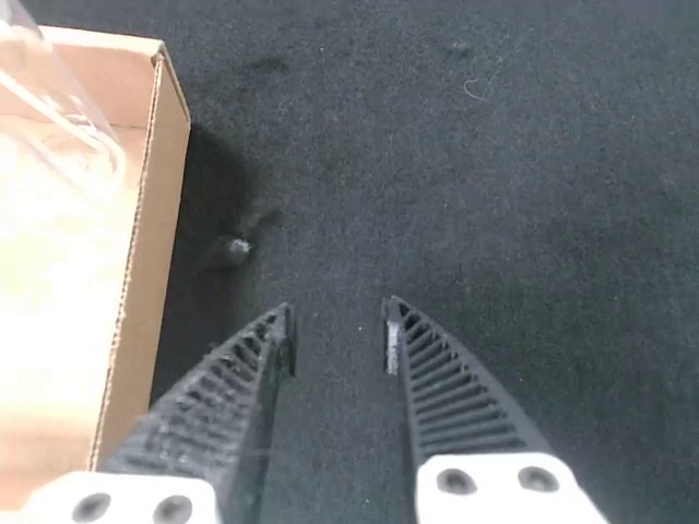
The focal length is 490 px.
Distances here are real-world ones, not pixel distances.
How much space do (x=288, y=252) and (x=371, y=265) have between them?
0.111 ft

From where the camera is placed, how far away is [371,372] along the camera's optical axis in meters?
0.188

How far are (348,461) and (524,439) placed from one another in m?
0.106

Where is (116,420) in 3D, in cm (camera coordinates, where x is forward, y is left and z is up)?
(13.7, 6.2, -4.5)

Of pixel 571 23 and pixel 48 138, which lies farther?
pixel 571 23

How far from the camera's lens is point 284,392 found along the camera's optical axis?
18.4 centimetres

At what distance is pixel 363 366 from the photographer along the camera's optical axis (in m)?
0.188

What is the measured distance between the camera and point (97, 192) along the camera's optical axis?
0.650 ft

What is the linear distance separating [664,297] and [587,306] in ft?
0.109

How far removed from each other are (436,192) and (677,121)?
11.6cm

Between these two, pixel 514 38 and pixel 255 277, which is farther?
pixel 514 38

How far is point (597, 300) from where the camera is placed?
0.654ft

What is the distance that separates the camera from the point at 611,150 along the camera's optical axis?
0.709ft

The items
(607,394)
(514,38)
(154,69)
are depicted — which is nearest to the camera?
(154,69)

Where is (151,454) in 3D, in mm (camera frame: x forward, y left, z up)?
(82, 32, -33)

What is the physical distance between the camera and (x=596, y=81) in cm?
22.5

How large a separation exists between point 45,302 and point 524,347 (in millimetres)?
184

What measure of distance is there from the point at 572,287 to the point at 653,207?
52 millimetres

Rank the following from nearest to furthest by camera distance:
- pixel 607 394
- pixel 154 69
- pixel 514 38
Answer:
pixel 154 69, pixel 607 394, pixel 514 38

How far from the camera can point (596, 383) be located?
0.191 metres

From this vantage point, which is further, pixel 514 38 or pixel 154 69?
pixel 514 38

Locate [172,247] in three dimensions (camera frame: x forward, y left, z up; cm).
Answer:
(19.3, 6.6, 0.4)

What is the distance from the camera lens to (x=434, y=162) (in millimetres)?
210
